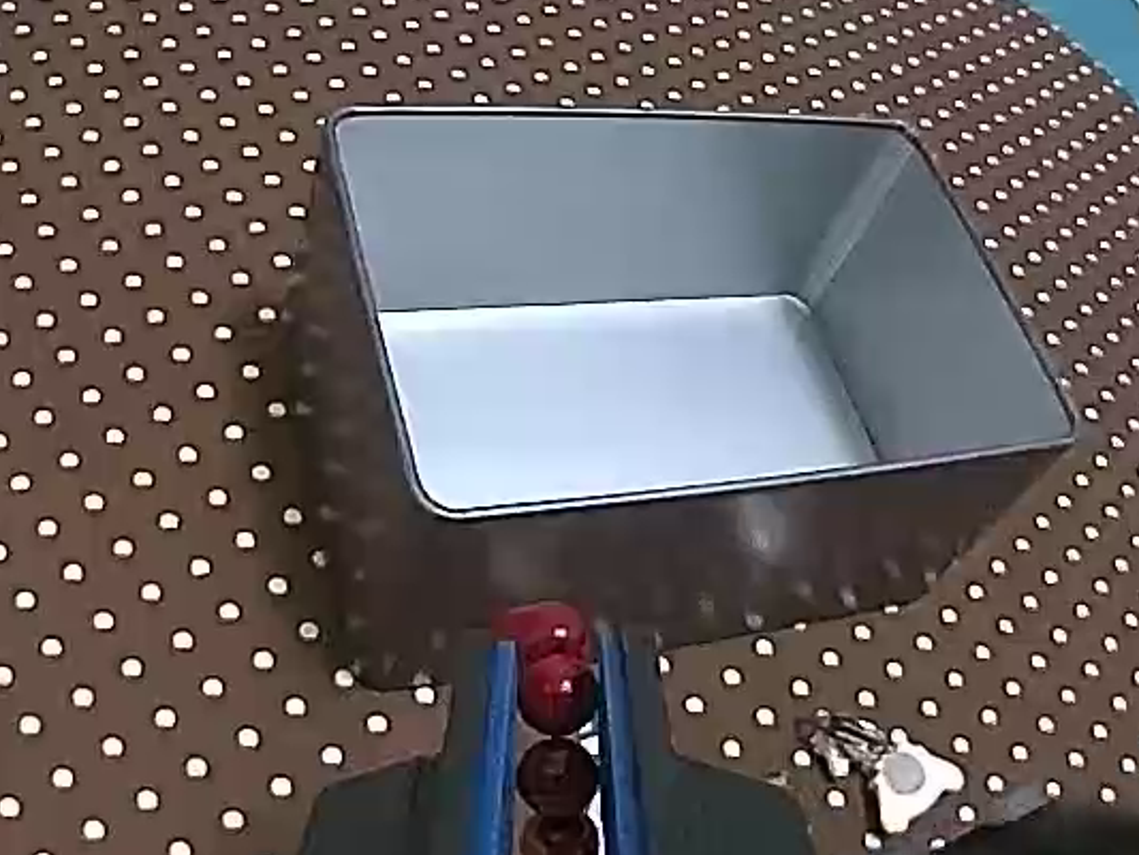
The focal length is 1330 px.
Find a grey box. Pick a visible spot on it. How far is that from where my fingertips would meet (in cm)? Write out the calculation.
Where the fingertips would meet: pixel (561, 685), depth ≈ 13.1 cm
Grey box: pixel (695, 377), depth ≈ 33.1 cm
Ahead = object depth − fingertip depth = 33.1 − 13.1 = 20.0 cm
Right of the fingertips ≈ 3.3 cm
Down from the fingertips ≈ -2.6 cm
Straight-line distance = √(ahead² + right² + down²) = √(20.0² + 3.3² + (-2.6)²) = 20.4 cm
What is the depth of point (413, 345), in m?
0.31
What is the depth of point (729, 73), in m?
0.42
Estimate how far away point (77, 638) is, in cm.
24.5
